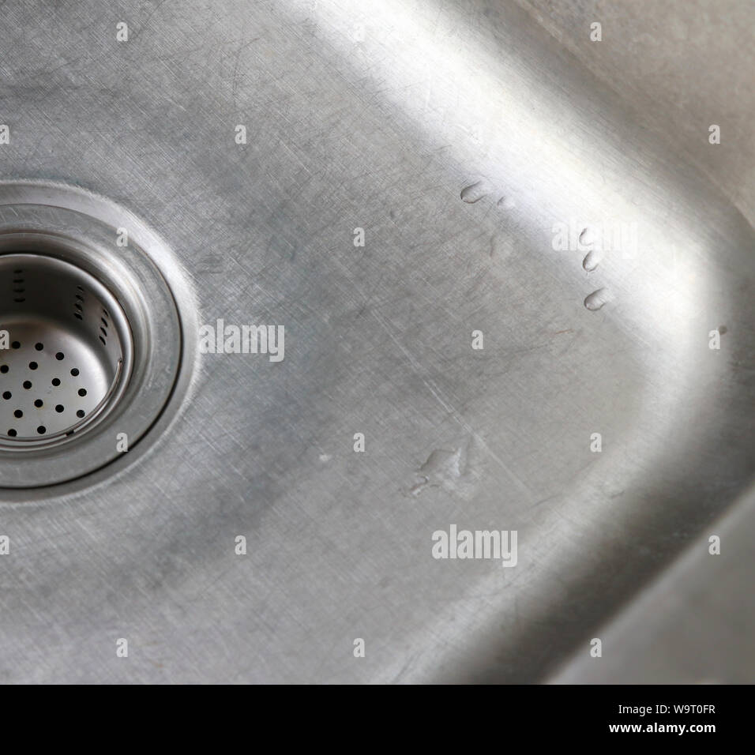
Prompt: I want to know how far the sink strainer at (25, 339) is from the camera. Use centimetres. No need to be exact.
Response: 53

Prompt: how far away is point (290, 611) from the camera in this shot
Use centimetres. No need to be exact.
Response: 46

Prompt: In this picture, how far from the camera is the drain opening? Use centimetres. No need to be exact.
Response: 53

